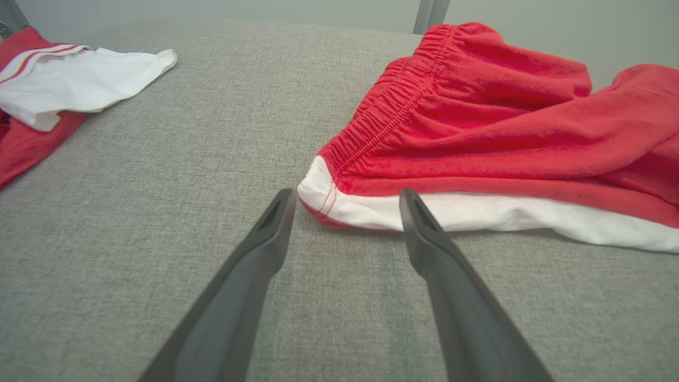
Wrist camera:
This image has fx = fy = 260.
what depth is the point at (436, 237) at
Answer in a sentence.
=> The point at (436, 237) has a depth from the camera of 3.1 inches.
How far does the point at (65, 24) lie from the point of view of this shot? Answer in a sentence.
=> The distance from the camera to the point at (65, 24) is 23.8 inches.
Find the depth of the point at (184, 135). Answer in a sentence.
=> In camera coordinates, the point at (184, 135) has a depth of 6.5 inches.
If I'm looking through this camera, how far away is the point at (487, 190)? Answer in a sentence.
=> The photo places the point at (487, 190) at a depth of 5.2 inches.
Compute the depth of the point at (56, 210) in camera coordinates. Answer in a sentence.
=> As far as I can tell, the point at (56, 210) is 5.0 inches from the camera.
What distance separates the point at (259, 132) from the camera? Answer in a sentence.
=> Measured from the camera, the point at (259, 132) is 6.7 inches away.
